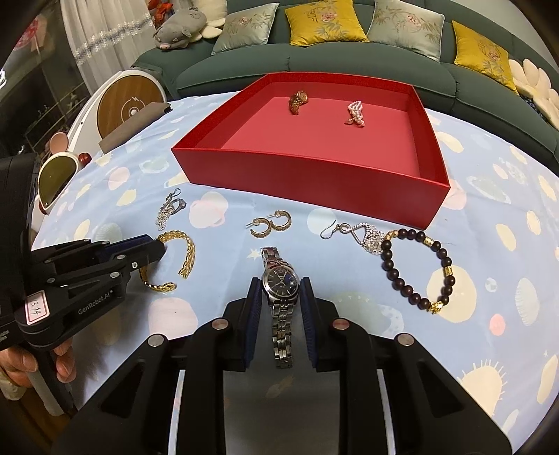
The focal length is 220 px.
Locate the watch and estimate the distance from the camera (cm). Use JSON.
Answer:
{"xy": [281, 284], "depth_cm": 12.1}

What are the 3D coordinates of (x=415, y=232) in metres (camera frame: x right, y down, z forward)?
(0.105, 0.004, 0.142)

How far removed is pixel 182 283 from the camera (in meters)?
0.154

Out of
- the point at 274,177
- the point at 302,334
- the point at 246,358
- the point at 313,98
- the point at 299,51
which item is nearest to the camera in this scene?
the point at 246,358

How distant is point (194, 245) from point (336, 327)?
14.0cm

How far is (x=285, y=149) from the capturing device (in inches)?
9.07

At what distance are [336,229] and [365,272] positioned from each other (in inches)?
1.59

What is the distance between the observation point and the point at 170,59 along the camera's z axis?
33.98 inches

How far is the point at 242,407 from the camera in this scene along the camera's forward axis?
0.096 meters

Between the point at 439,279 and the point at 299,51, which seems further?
the point at 299,51

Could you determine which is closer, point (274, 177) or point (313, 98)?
point (274, 177)

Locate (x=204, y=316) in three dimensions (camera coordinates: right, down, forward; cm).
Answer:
(-5.4, 6.3, 13.7)

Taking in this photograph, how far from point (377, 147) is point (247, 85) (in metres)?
0.880

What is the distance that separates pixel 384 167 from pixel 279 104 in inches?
8.34

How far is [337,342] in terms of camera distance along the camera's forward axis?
70 mm

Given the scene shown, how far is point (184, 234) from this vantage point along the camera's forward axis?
0.184 metres

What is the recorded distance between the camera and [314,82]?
287 mm

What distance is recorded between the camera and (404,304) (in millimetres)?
119

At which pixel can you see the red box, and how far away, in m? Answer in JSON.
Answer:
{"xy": [314, 168], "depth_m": 0.142}
